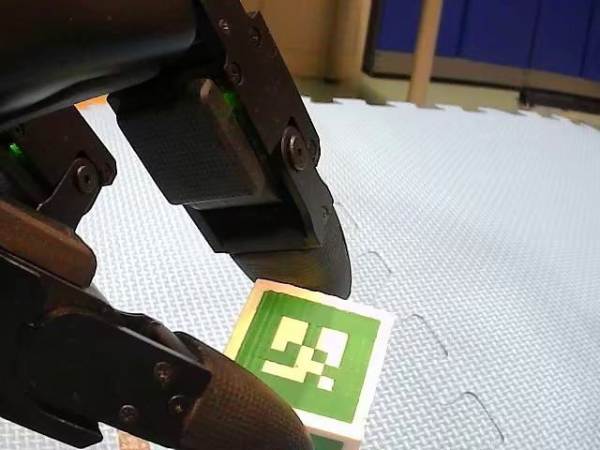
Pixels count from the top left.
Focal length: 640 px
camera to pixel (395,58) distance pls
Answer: Approx. 97.4 inches
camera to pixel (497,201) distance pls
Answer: Approx. 16.6 inches
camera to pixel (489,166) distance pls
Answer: Approx. 18.5 inches
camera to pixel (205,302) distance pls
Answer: Approx. 11.9 inches
